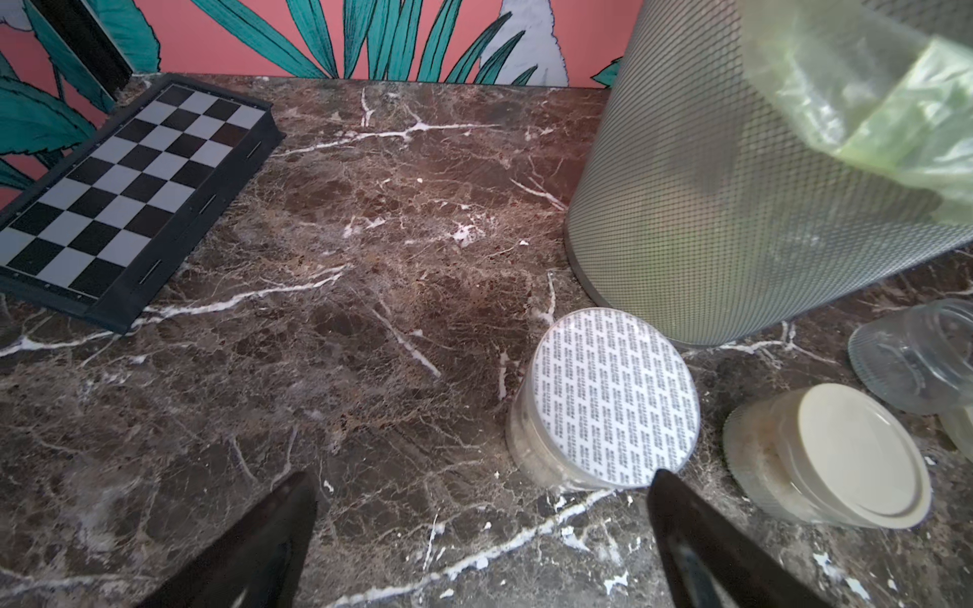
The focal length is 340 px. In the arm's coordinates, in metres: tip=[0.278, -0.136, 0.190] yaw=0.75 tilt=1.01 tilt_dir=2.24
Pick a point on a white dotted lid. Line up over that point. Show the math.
White dotted lid: at (616, 402)
Where the gripper would land: (450, 501)
Gap right in the image ≈ 0.072 m
Gap up in the image ≈ 0.037 m
Image right, in the arm's axes = (cos(yaw), sin(yaw)) = (cos(0.75), sin(0.75)) = (0.732, 0.682)
Image up, in the arm's axes = (-sin(yaw), cos(yaw)) = (-0.682, 0.732)
Move = gap right · image right + gap up · image up = 0.072 · (0.732, 0.682) + 0.037 · (-0.682, 0.732) = (0.027, 0.076) m
Goal = tip + move = (0.278, -0.136) + (0.027, 0.076) = (0.305, -0.060) m
Distance to move = √(0.027² + 0.076²) = 0.081 m
Already lined up (within 0.02 m)? 0.081 ≥ 0.02, so no
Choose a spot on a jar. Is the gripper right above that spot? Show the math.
Jar: at (822, 457)
Where the gripper would land: (450, 501)
Gap right in the image ≈ 0.221 m
Gap up in the image ≈ 0.019 m
Image right, in the arm's axes = (cos(yaw), sin(yaw)) = (cos(0.75), sin(0.75)) = (0.732, 0.682)
Image up, in the arm's axes = (-sin(yaw), cos(yaw)) = (-0.682, 0.732)
Move = gap right · image right + gap up · image up = 0.221 · (0.732, 0.682) + 0.019 · (-0.682, 0.732) = (0.149, 0.165) m
Goal = tip + move = (0.278, -0.136) + (0.149, 0.165) = (0.427, 0.029) m
Distance to move = √(0.149² + 0.165²) = 0.222 m
Lined up (within 0.02 m)? 0.222 ≥ 0.02, so no
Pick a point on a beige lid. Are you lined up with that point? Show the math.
Beige lid: at (856, 463)
Where the gripper would land: (450, 501)
Gap right in the image ≈ 0.243 m
Gap up in the image ≈ 0.016 m
Image right, in the arm's axes = (cos(yaw), sin(yaw)) = (cos(0.75), sin(0.75)) = (0.732, 0.682)
Image up, in the arm's axes = (-sin(yaw), cos(yaw)) = (-0.682, 0.732)
Move = gap right · image right + gap up · image up = 0.243 · (0.732, 0.682) + 0.016 · (-0.682, 0.732) = (0.167, 0.177) m
Goal = tip + move = (0.278, -0.136) + (0.167, 0.177) = (0.445, 0.041) m
Distance to move = √(0.167² + 0.177²) = 0.243 m
Lined up (within 0.02 m)? 0.243 ≥ 0.02, so no
